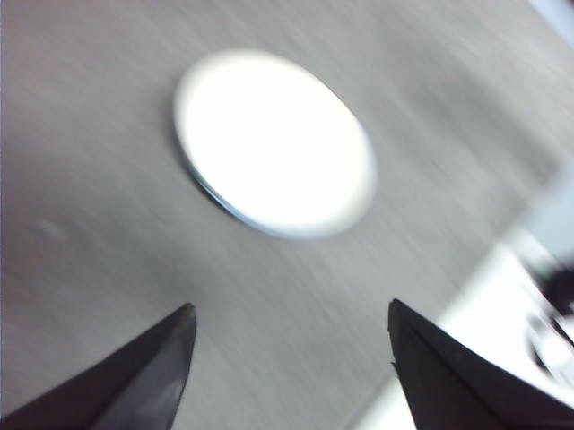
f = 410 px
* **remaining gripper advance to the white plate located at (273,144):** 33.3 cm
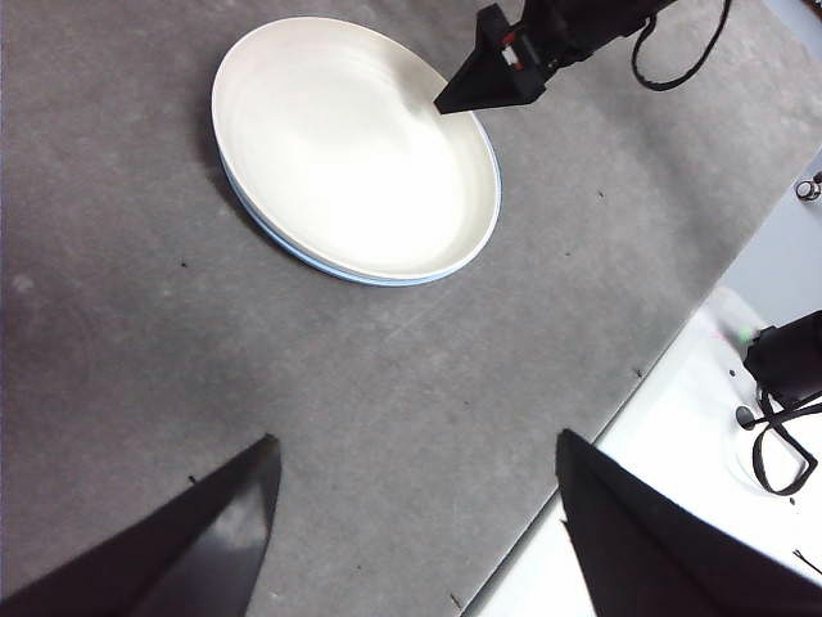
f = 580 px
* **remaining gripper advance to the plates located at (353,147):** 32.9 cm
